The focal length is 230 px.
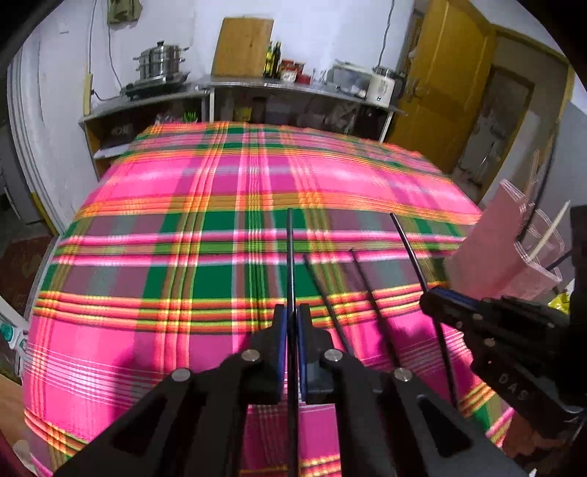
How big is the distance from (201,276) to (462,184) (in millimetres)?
3591

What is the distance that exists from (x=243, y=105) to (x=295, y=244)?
4.341ft

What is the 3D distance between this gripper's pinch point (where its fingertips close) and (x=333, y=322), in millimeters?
66

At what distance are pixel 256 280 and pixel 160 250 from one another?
0.332 feet

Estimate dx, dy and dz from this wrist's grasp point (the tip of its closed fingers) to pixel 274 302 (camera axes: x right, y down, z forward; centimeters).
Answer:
(-1.2, 0.7, 5.4)

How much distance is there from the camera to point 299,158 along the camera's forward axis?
0.35m

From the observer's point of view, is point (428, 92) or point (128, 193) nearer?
point (128, 193)

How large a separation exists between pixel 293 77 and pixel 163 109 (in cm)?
77.2

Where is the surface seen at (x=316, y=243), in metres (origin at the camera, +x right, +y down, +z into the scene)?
(0.027, -0.009, 0.234)

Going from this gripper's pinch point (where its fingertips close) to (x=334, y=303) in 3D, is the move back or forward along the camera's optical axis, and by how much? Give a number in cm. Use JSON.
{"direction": "forward", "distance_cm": 6.2}

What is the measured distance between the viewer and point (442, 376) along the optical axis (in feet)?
0.50

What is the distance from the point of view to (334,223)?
0.26 metres

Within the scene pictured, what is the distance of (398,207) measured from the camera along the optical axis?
0.31 m

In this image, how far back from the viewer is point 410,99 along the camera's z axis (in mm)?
1050

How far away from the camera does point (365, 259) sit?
0.23 m

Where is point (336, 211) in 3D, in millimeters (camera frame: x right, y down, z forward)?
(57, -50, 270)

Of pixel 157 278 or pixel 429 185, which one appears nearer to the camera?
pixel 157 278

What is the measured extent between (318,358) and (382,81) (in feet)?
4.47

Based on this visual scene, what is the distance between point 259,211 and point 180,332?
156 millimetres

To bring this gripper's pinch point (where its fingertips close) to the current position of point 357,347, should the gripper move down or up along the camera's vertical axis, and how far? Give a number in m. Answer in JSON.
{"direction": "down", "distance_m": 0.043}

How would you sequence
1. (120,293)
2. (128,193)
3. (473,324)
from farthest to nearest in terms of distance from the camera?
1. (128,193)
2. (120,293)
3. (473,324)

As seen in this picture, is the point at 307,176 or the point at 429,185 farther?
the point at 429,185

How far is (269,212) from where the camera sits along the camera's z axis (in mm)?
253

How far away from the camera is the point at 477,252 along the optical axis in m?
0.19

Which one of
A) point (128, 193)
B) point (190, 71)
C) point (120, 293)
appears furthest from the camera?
point (190, 71)

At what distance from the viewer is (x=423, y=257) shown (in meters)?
0.25

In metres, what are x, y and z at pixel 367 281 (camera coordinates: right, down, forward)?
(0.077, 0.028, 0.213)
